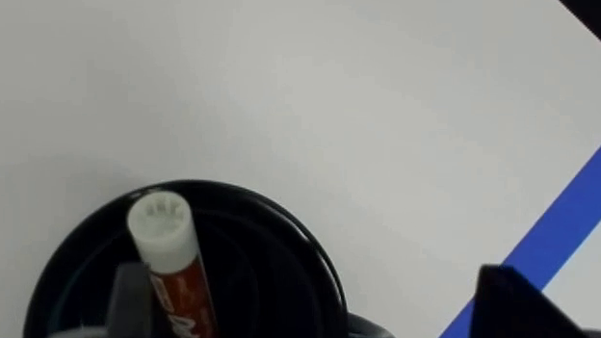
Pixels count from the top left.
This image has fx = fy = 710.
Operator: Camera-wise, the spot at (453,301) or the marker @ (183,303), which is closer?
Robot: the marker @ (183,303)
